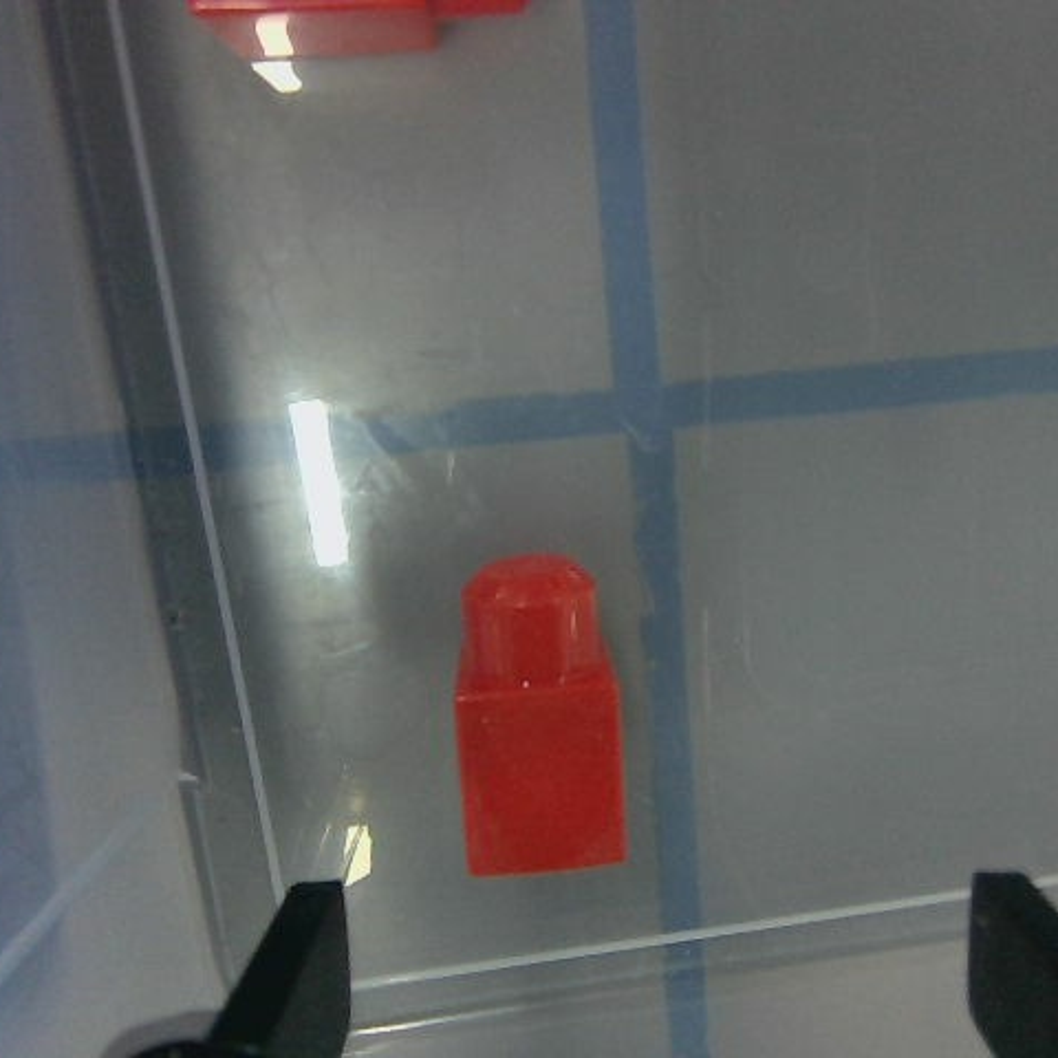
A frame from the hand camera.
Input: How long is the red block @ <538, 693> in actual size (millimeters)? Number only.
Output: 61
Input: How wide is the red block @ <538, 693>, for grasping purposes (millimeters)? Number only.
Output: 30
